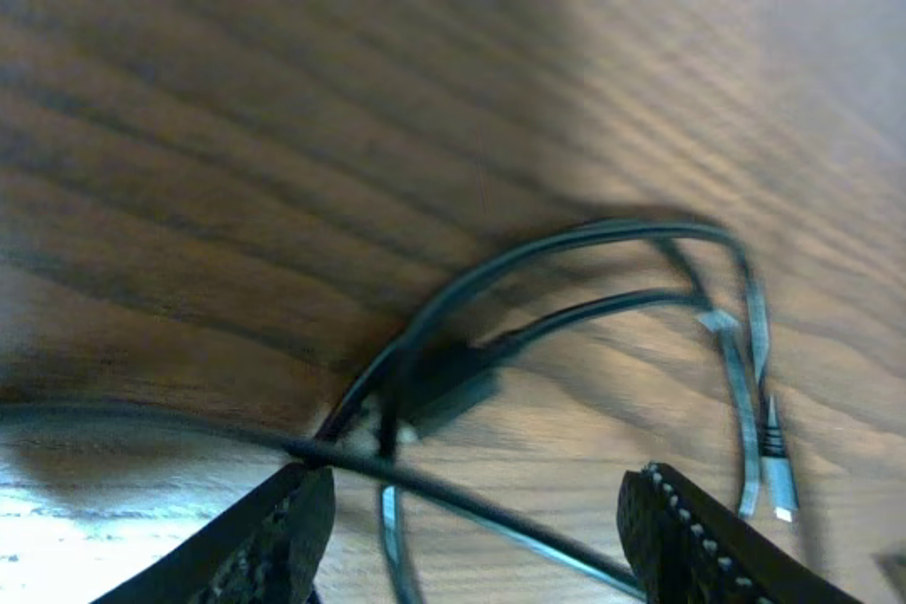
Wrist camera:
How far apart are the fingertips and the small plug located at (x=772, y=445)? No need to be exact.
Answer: 15 cm
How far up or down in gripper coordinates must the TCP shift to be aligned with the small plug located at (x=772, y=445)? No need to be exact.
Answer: down 6 cm
